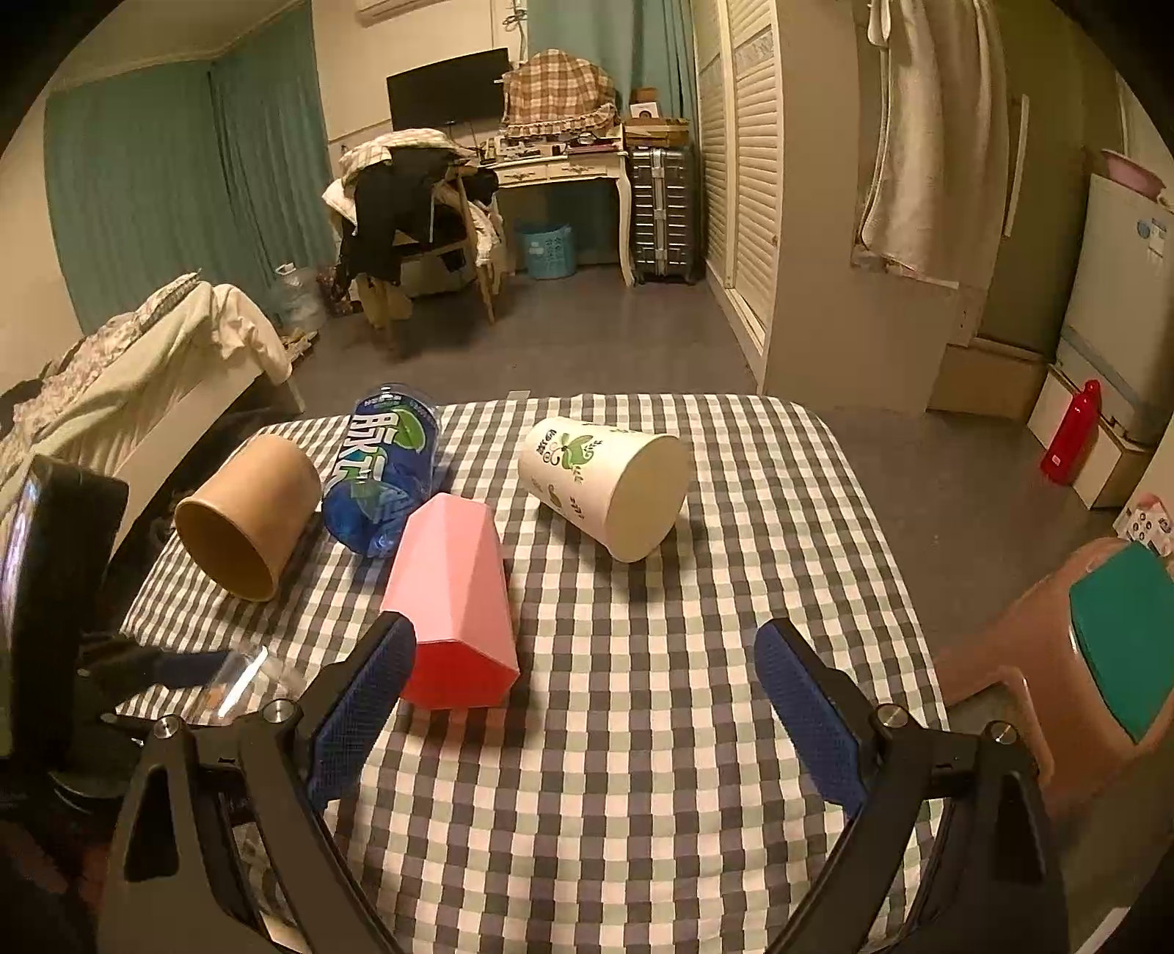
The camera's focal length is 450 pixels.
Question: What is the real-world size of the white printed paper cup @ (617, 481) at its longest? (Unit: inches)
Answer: 3.8 inches

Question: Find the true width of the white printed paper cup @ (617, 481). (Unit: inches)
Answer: 2.3 inches

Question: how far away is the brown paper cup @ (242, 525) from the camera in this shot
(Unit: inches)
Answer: 8.0 inches

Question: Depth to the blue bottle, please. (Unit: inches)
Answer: 9.0 inches

